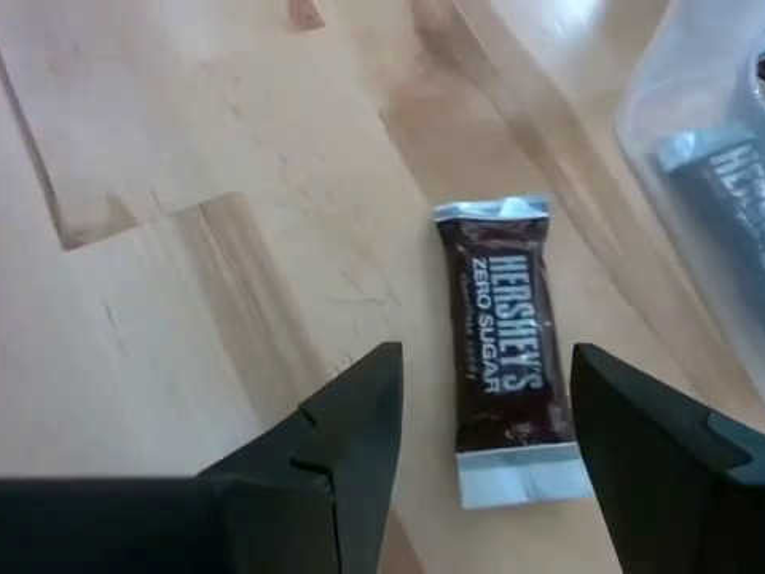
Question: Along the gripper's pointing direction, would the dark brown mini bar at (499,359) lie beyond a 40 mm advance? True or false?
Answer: False

